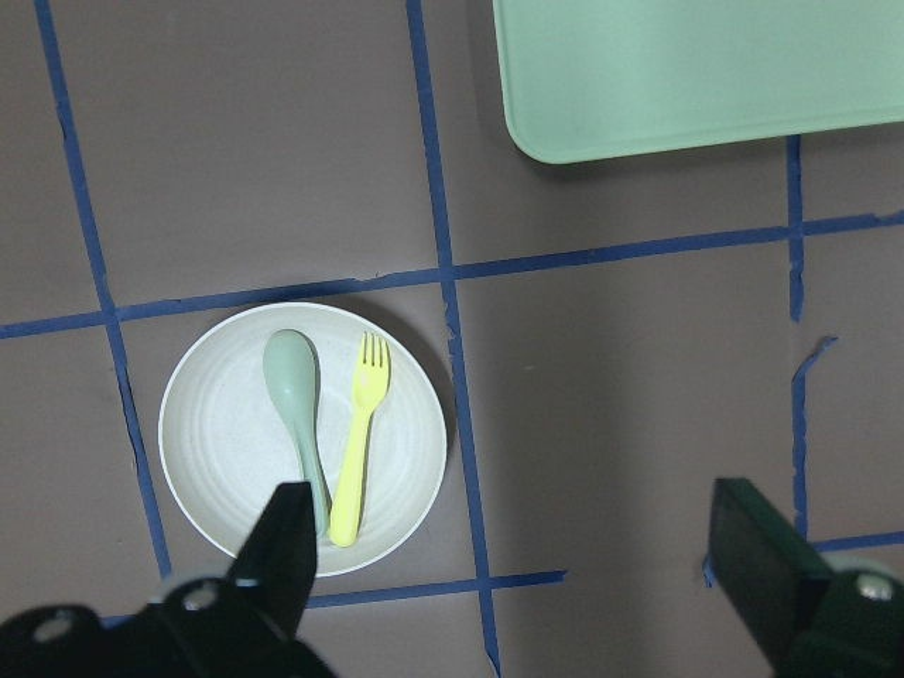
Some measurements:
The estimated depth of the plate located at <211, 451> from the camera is 47 centimetres.
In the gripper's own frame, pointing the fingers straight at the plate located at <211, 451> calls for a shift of 20 centimetres left and 11 centimetres down.
